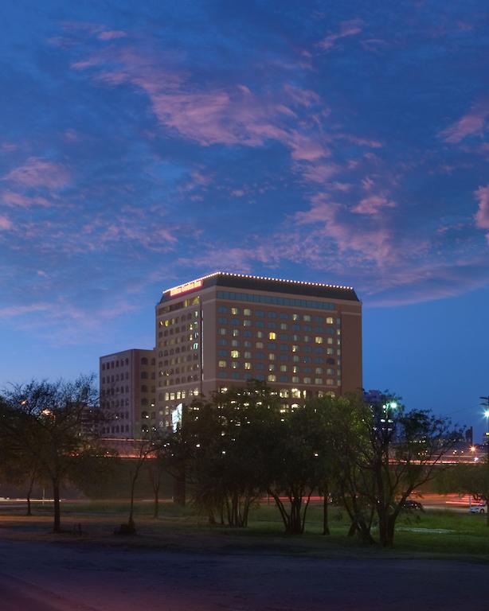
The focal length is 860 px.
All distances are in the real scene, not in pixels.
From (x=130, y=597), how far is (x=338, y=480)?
25110mm

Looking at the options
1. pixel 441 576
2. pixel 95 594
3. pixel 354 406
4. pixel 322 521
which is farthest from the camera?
pixel 322 521

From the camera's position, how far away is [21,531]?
164 ft

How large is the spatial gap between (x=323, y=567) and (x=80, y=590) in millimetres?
9676

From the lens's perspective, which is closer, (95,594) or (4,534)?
(95,594)

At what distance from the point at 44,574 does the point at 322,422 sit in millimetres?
22055

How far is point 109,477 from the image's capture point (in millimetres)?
69375

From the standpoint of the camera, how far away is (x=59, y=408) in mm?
50531

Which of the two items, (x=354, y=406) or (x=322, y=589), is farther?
(x=354, y=406)

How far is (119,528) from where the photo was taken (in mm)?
47562

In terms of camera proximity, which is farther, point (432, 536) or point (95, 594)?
point (432, 536)

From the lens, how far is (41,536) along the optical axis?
1772 inches

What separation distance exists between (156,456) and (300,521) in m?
21.6

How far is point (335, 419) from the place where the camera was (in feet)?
144

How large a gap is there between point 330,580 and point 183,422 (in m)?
43.5

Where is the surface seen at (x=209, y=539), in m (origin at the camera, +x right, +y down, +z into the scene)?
(-1.78, 11.99, 43.94)

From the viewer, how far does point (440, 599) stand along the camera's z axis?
19219 mm

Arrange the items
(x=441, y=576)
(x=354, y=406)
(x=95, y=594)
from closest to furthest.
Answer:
(x=95, y=594) → (x=441, y=576) → (x=354, y=406)

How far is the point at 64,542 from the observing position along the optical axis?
40781 mm

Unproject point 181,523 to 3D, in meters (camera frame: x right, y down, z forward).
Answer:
(-4.56, 15.68, 61.66)

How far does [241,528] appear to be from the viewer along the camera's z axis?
180ft

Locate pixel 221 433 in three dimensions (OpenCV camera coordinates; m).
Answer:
(-1.63, 8.87, 59.47)

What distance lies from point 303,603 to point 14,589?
759 cm
